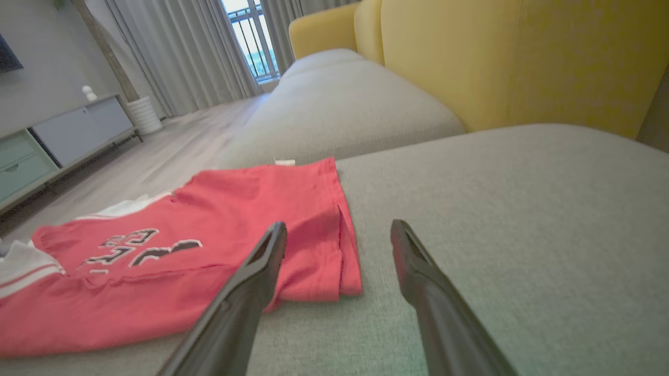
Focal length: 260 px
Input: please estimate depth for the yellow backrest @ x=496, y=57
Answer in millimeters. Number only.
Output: 430
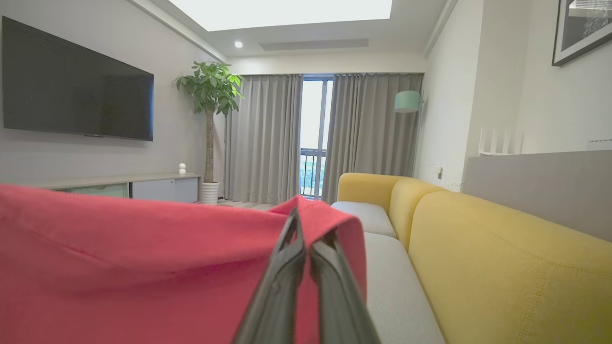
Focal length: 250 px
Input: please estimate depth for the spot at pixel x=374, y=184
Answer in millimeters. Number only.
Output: 2714
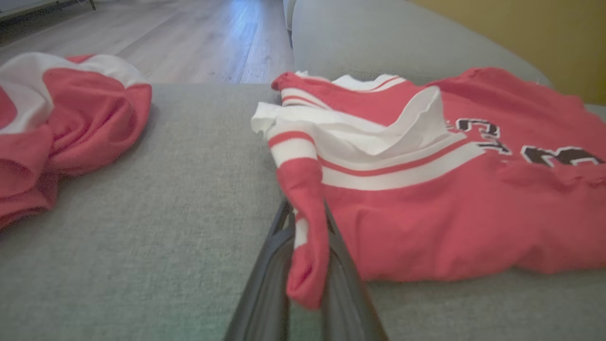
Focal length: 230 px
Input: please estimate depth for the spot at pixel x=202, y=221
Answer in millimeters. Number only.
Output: 125
